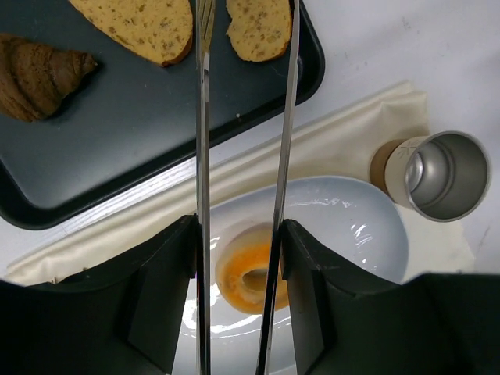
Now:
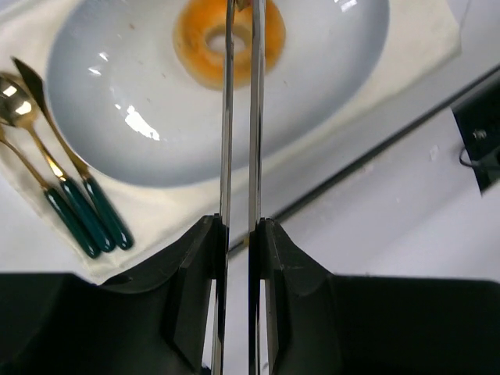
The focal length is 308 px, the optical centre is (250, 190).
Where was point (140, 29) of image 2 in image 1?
hidden
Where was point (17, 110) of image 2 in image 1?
hidden
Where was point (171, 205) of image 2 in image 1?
out of view
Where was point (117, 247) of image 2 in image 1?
out of view
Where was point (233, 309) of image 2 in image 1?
out of view
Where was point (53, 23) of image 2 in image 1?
[119, 245]
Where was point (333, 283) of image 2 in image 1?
on the gripper
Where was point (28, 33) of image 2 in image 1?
[98, 252]
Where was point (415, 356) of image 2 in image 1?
on the gripper
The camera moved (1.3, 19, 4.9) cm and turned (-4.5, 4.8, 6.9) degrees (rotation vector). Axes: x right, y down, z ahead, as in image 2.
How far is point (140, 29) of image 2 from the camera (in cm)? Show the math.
Same point in image 1: hidden, so can't triangulate
Depth by eye ~ 26.8 cm
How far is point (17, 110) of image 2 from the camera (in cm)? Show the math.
Same point in image 1: hidden, so can't triangulate
Depth by eye ~ 25.6 cm
